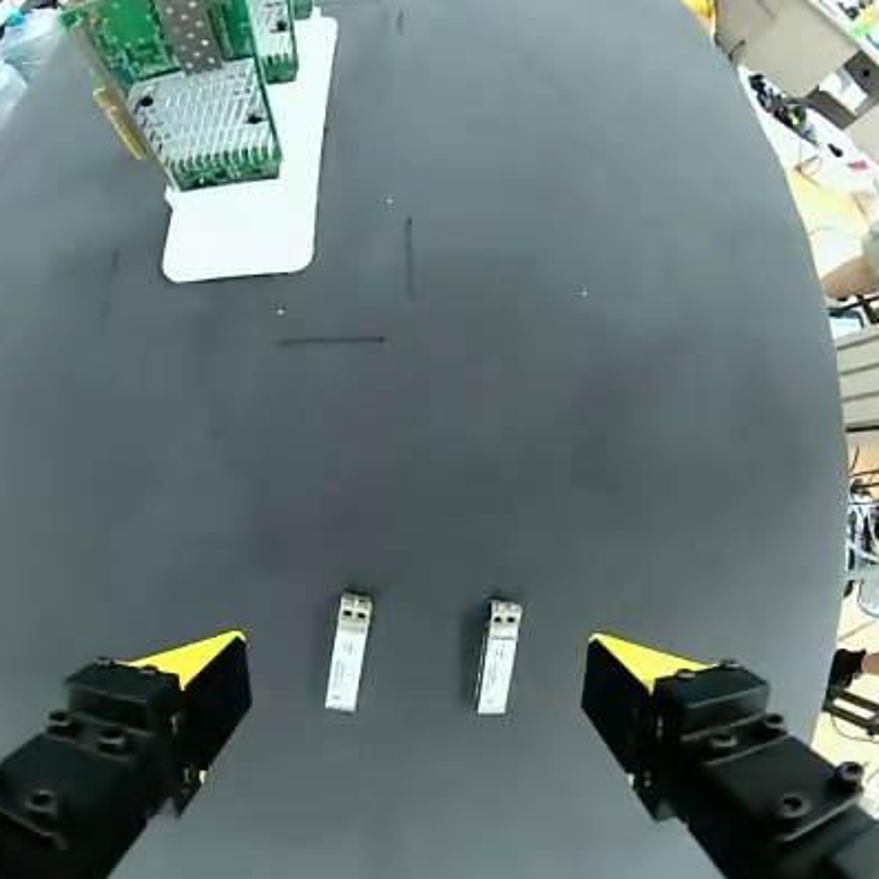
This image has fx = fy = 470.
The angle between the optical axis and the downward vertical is 11°.
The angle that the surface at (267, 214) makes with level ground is 2°.
